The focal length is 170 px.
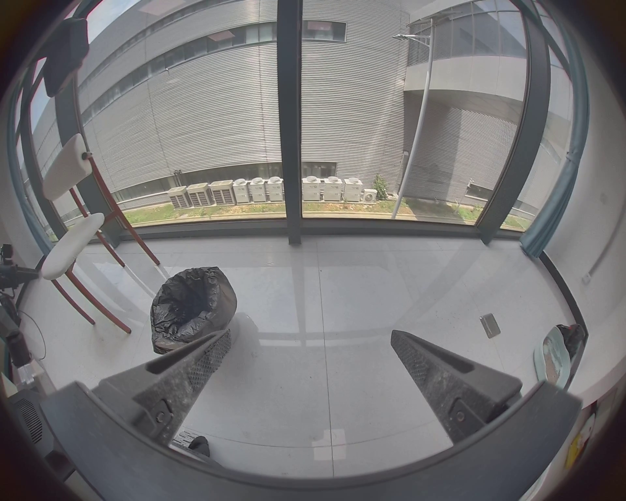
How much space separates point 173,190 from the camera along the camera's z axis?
0.805m

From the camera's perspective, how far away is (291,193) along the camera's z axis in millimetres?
700

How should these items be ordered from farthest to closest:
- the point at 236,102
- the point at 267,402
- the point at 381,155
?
the point at 381,155
the point at 236,102
the point at 267,402

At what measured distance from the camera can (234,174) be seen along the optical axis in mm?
791

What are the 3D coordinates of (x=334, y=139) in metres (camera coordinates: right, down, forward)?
(0.104, -0.523, 0.700)

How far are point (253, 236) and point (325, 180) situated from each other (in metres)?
0.502

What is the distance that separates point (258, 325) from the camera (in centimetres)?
58.9

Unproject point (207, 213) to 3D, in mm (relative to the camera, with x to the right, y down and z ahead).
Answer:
(-640, -235, 930)

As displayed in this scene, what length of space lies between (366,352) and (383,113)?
99.3cm

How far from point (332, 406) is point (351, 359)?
0.163 meters

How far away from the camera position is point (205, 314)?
0.371 meters

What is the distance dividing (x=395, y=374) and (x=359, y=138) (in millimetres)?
981

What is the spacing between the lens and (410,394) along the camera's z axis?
0.405 meters

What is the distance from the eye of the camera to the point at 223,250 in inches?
33.94

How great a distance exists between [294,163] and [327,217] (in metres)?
0.433

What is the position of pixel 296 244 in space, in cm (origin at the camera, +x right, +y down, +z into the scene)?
(-8.2, -3.8, 89.7)

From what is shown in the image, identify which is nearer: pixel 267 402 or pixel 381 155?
pixel 267 402

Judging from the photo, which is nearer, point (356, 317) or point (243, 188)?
point (356, 317)

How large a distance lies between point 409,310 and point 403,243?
427 millimetres

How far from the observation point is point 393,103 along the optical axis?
56.9 cm

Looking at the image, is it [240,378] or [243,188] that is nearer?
[240,378]

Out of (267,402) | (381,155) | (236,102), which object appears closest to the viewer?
(267,402)

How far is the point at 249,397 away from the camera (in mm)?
411
